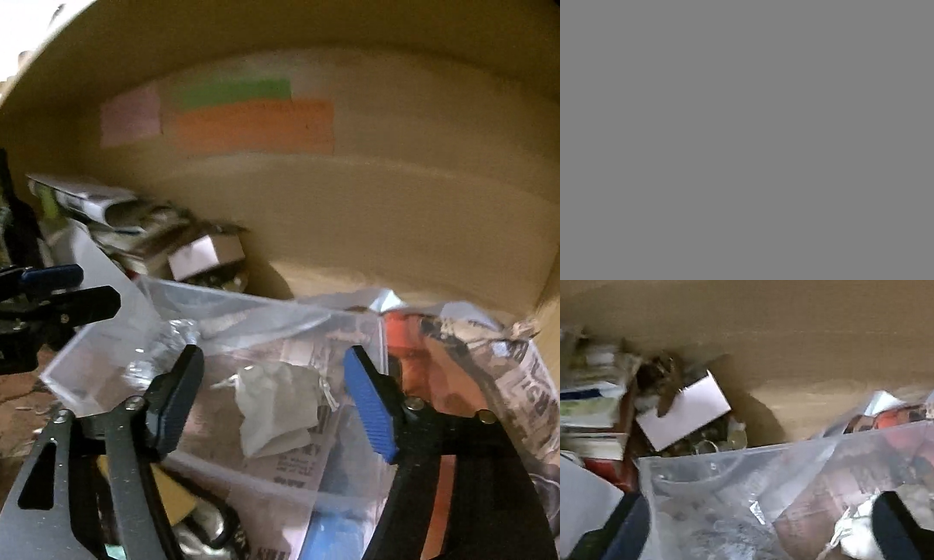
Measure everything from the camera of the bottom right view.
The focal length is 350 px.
Q: How wide do my fingers need to spread to hold the small white box at (x=683, y=407)? Reply in plain English.
A: Just about 1.2 inches.
Q: So how far is the small white box at (x=683, y=407) from the white cloth pouch at (x=861, y=540)? Reply in plain English.
A: Approximately 6.7 inches.
Q: Longest side of the small white box at (x=683, y=407) — how long? Reply in plain English.
A: I'd guess 2.8 inches.
Q: Give me the depth of the small white box at (x=683, y=407). Reply in plain English.
A: That's 10.7 inches.
